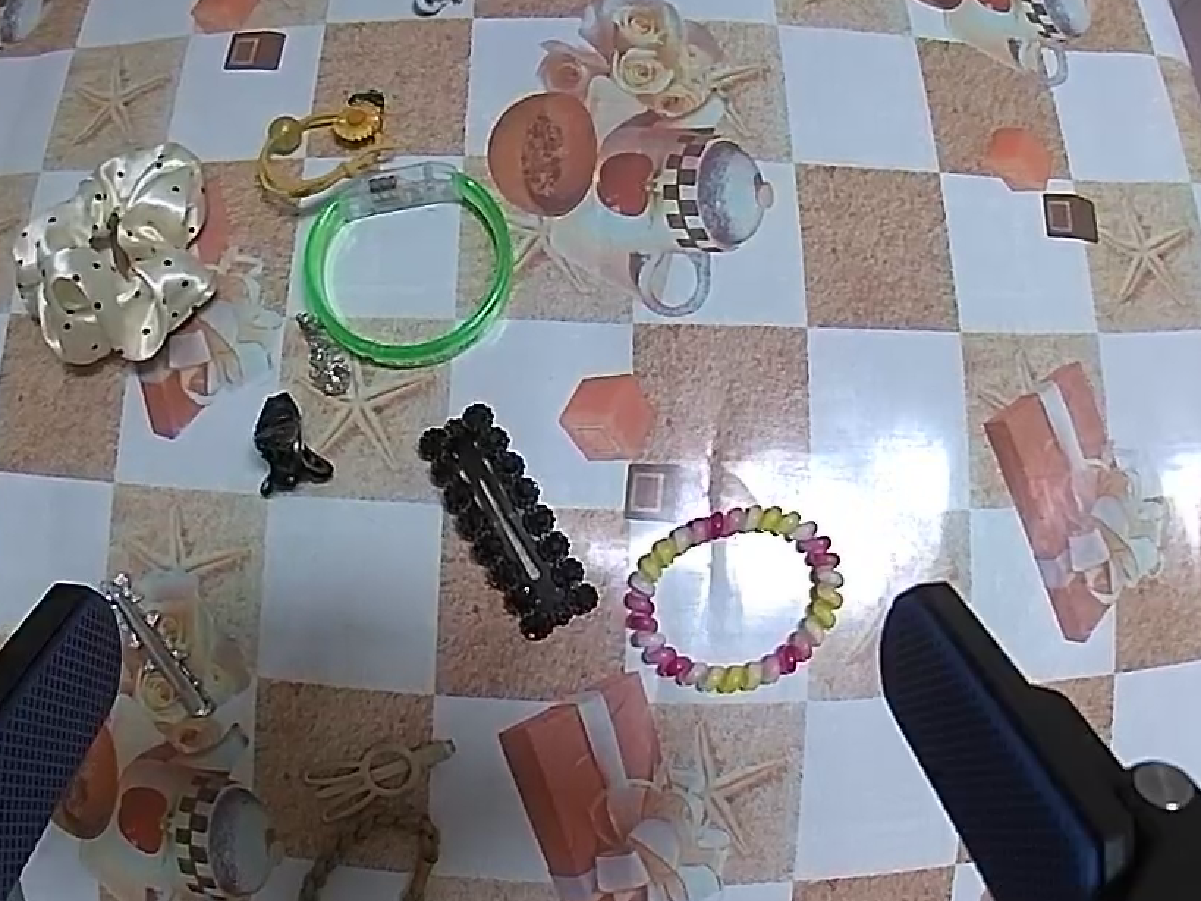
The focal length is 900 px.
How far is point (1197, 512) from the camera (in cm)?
27.2
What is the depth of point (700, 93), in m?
0.344
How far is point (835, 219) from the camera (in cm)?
32.5
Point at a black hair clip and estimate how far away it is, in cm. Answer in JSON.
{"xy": [484, 484], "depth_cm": 30.2}
